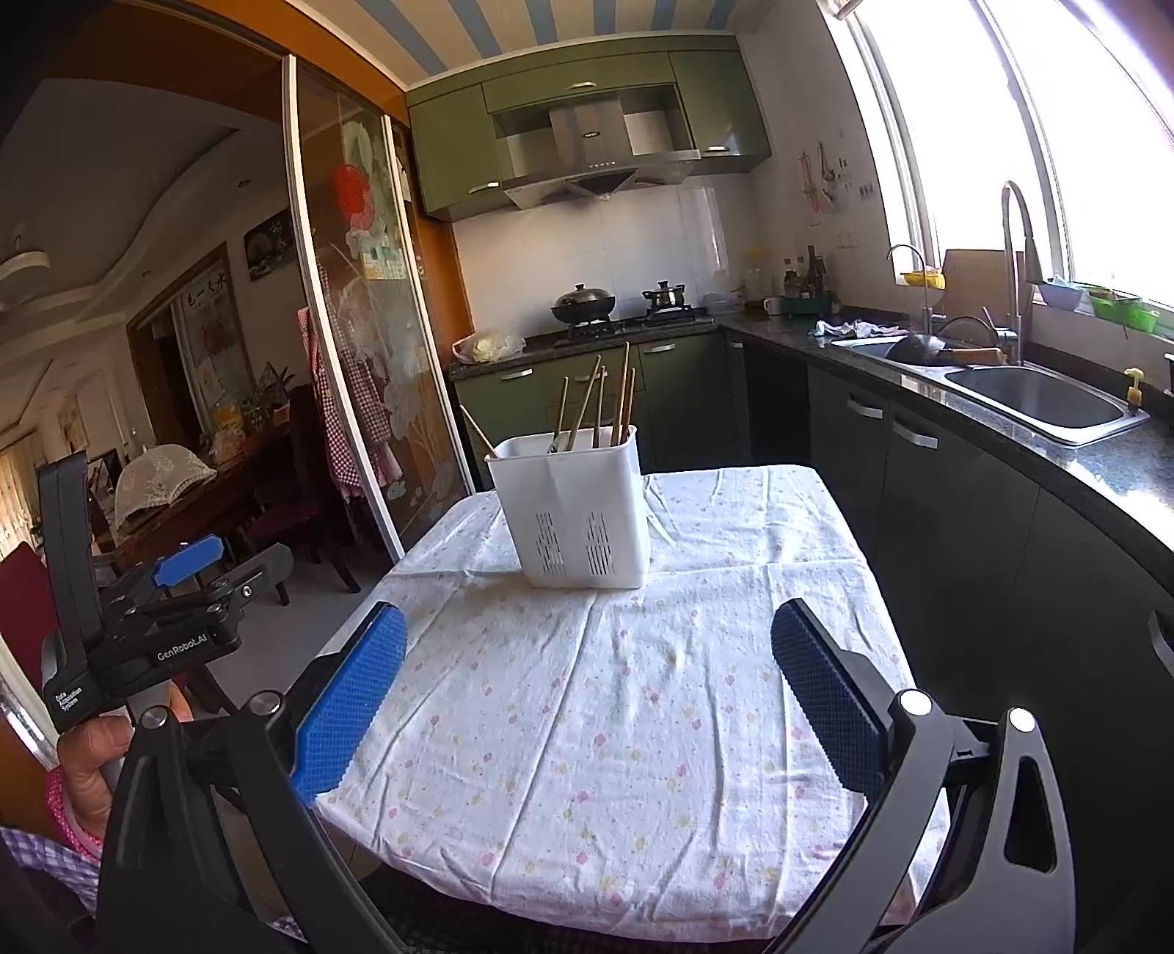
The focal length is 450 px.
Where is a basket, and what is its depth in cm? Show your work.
Position in the image: (577, 514)
Edge pixels: (506, 521), (644, 503)
Span in the image = √((644 − 506)² + (521 − 503)²) = 139 px
Real span ≈ 14.2 cm
Distance from the camera = focal length × real span ÷ span in the image = 450 × 14.2 ÷ 139 = 46.0 cm
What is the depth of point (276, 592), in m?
2.002
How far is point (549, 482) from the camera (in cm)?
42.4
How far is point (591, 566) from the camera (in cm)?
45.9
